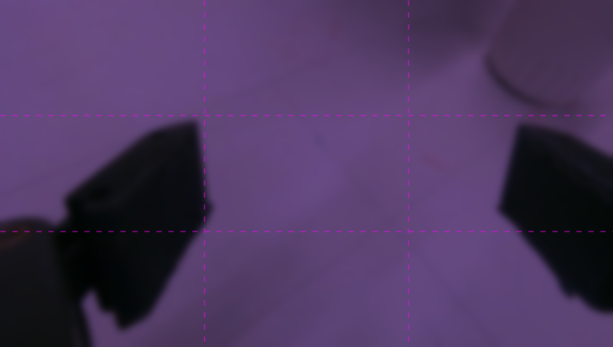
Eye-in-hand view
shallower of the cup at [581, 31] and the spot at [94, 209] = spot at [94, 209]
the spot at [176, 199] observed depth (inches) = 4
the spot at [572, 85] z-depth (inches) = 8
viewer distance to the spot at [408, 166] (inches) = 7
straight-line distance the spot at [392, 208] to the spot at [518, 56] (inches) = 5
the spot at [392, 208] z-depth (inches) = 7
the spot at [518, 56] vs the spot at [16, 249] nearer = spot at [16, 249]
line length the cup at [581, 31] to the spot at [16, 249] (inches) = 9
